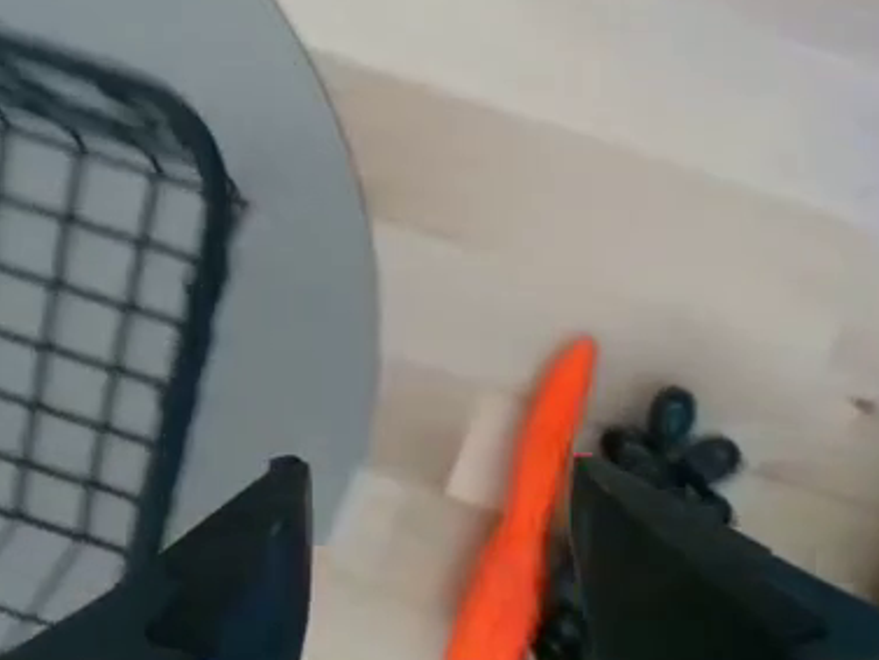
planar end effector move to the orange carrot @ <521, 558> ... 4 cm to the right / 10 cm down
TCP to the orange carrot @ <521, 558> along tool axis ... 13 cm
